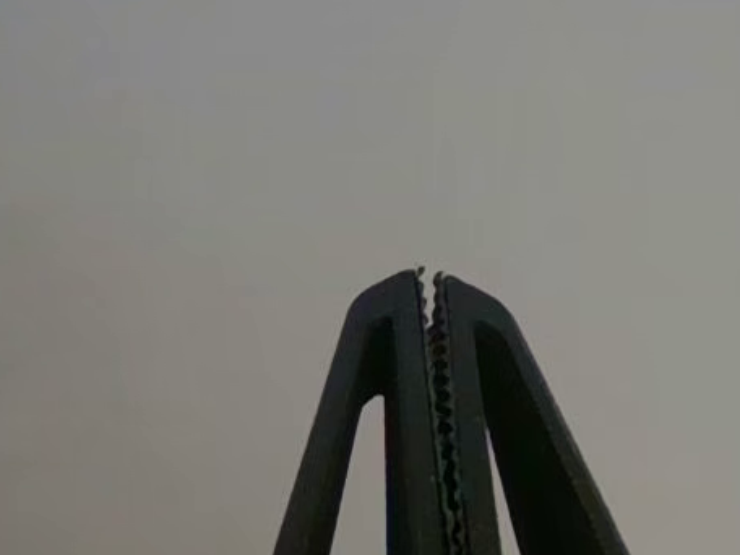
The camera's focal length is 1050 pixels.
<question>Where along the depth axis is the point at (x=601, y=307), counting from the camera (centimetres)? Answer in JSON.</question>
<answer>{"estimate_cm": 36.0}</answer>
<question>Kindly provide the distance between the point at (x=176, y=47) and the point at (x=601, y=307). (Unit: centimetres) Answer in JSON.</question>
<answer>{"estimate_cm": 17.1}</answer>
<question>How far off is the point at (x=705, y=450) from whoever took this picture (centimetres)? Answer in JSON.</question>
<answer>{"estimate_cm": 37.3}</answer>
<question>How far away from the viewer does the point at (x=176, y=47) sit (centimetres)? Answer in JSON.</question>
<answer>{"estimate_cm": 36.6}</answer>
<question>Which is closer: the point at (x=26, y=275), the point at (x=343, y=54)? Answer in JSON.</question>
<answer>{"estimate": "point at (x=343, y=54)"}</answer>
<question>Camera distance of the point at (x=361, y=20) (centimetres)? Answer in JSON.</question>
<answer>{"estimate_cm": 33.9}</answer>
<question>Let me know the depth of the point at (x=521, y=127). (Unit: centimetres) Answer in JSON.</question>
<answer>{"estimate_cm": 33.8}</answer>
